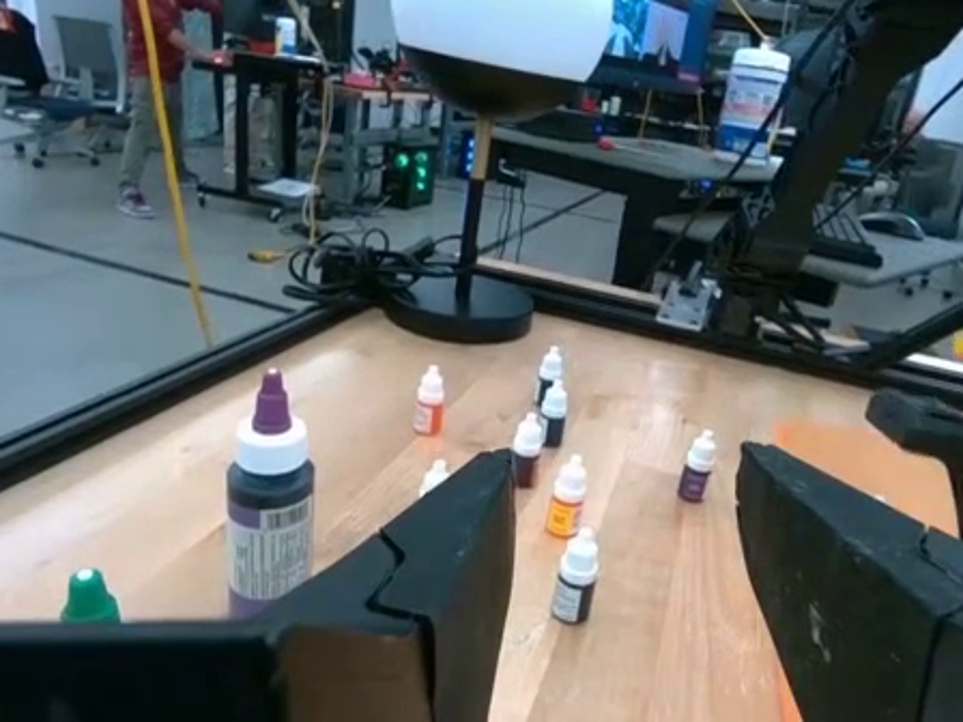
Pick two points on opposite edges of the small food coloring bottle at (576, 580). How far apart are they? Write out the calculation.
Real size ≈ 4.6 cm
Opposite edges: (568, 624), (587, 529)
Size in the image = √((587 − 568)² + (624 − 529)²) = 97 px
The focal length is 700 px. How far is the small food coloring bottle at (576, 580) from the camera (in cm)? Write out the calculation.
Distance from the camera = focal length × real size ÷ size in the image = 700 × 4.6 ÷ 97 = 33.2 cm
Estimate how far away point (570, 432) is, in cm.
52.9
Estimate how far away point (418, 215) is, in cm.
466.8
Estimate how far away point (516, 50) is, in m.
0.567
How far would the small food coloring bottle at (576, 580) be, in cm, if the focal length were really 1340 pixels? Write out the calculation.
Distance from the camera = focal length × real size ÷ size in the image = 1340 × 4.6 ÷ 97 = 63.5 cm
